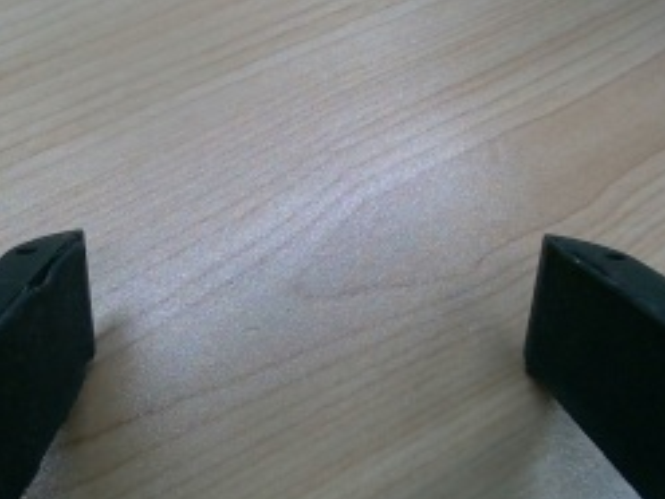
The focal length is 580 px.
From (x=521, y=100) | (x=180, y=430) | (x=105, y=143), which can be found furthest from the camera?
(x=521, y=100)

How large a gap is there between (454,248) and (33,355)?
89 millimetres

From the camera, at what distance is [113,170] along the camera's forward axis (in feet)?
0.414

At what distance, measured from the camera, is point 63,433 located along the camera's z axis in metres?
0.101

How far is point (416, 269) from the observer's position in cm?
12.7

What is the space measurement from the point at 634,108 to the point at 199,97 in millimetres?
109

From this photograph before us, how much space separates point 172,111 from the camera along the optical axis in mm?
135

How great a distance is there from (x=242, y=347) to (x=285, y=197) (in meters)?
0.036

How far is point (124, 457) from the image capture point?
102 millimetres

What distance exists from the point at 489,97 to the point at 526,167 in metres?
0.021

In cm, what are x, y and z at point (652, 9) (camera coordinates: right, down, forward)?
(8.9, -6.8, 17.4)

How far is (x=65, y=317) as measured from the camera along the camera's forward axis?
0.080 meters

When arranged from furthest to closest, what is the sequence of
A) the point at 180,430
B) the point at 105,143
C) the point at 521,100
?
the point at 521,100, the point at 105,143, the point at 180,430

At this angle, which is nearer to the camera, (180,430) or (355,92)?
(180,430)

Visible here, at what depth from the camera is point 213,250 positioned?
0.400 ft

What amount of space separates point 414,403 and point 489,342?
0.068 ft

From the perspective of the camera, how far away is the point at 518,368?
12.1 centimetres

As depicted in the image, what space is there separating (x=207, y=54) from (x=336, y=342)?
8.0 centimetres

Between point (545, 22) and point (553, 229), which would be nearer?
point (553, 229)

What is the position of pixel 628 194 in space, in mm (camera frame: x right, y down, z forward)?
(67, -13, 143)

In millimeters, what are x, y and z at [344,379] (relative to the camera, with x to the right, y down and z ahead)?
(2, 25, 115)

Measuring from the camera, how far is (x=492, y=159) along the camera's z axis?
0.143m

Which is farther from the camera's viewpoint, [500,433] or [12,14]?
[12,14]
